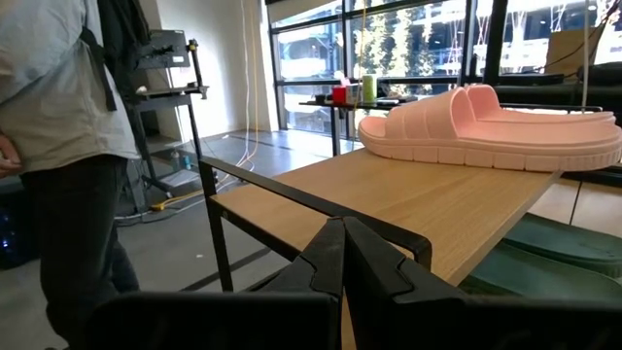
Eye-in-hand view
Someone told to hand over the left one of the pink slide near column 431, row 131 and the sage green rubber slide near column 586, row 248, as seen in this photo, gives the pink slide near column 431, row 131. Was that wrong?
no

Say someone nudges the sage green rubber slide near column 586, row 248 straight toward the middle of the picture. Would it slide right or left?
left

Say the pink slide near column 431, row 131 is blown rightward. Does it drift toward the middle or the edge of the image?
the edge

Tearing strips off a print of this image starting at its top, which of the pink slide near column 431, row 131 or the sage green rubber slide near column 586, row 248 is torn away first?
the pink slide

